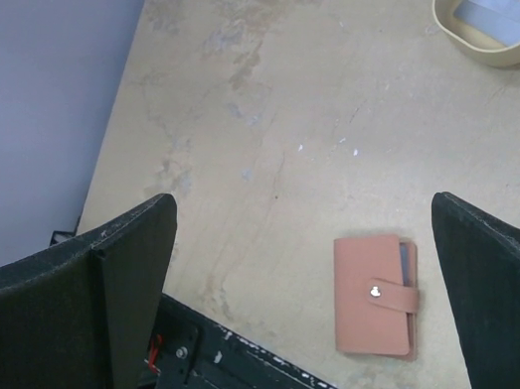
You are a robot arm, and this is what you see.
Planning a pinch grasp on the card holder seen at <377, 294>: how wide is it (centimetres)? Reply in plain English. The card holder seen at <377, 294> measures 8.1 cm across.
